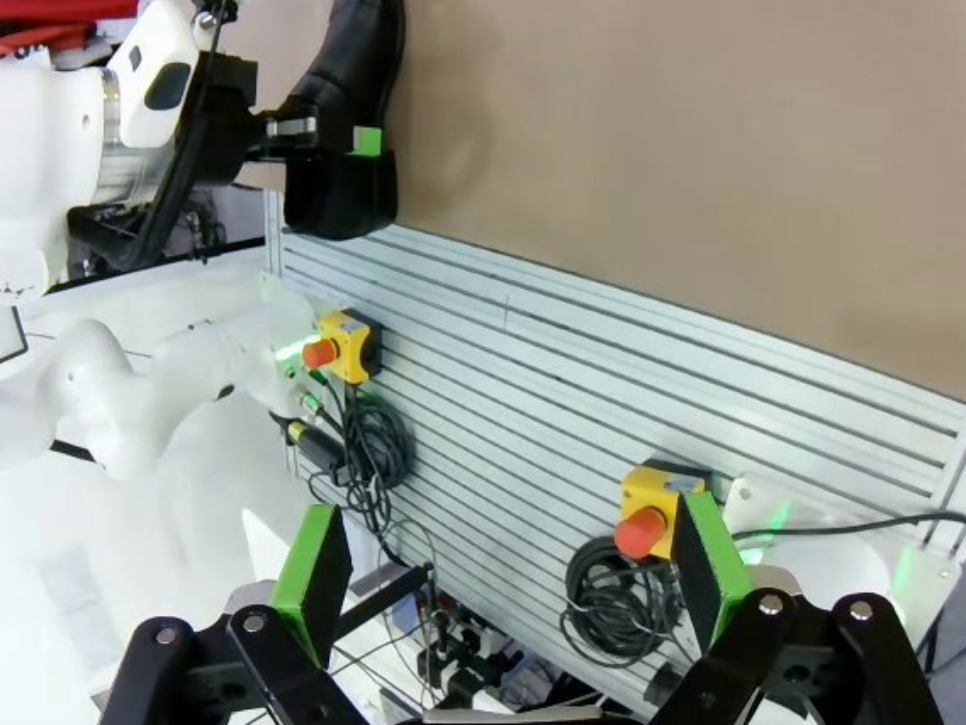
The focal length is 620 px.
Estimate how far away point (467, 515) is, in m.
0.834
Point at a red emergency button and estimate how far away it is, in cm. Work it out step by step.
Position in the image: (642, 528)
Edges: (620, 551), (659, 512)
Size in pixels = √((659 − 620)² + (551 − 512)²) = 55 px
Real size ≈ 5.0 cm
Distance = focal length × real size / size in pixels = 620 × 5.0 / 55 = 56.4 cm
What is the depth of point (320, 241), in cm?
88.8
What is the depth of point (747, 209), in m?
0.348
